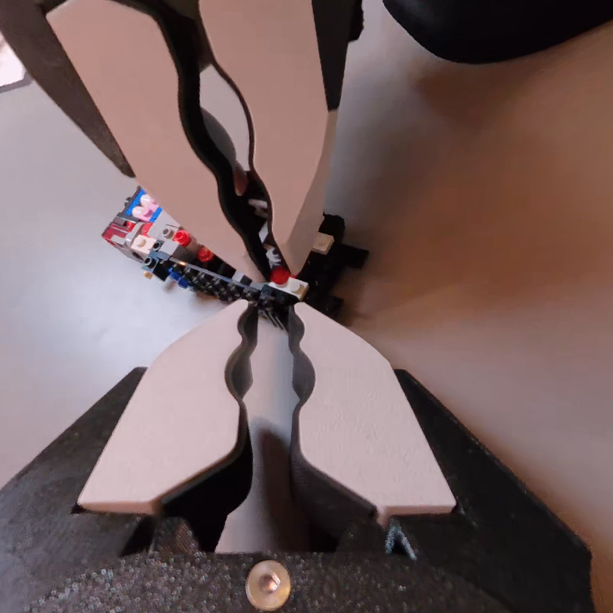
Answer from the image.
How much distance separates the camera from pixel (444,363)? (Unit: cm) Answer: 14.0 cm
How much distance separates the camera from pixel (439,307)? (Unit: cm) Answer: 15.0 cm
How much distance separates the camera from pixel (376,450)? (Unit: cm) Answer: 7.2 cm
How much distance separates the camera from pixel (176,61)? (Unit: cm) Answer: 9.6 cm
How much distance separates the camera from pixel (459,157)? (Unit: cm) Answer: 17.9 cm
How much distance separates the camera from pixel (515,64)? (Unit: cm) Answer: 19.5 cm
